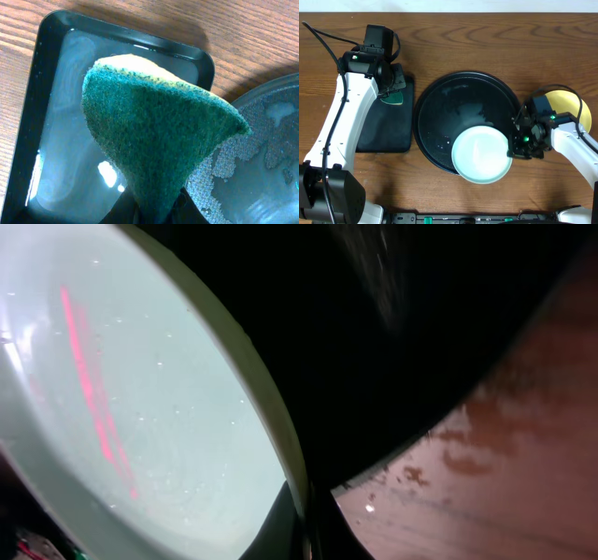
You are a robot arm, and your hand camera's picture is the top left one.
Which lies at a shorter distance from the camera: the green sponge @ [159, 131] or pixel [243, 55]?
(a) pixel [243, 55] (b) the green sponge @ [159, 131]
b

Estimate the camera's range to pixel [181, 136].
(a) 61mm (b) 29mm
a

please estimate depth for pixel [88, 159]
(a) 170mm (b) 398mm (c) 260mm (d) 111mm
c

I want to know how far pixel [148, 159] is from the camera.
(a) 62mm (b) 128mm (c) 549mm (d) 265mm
a

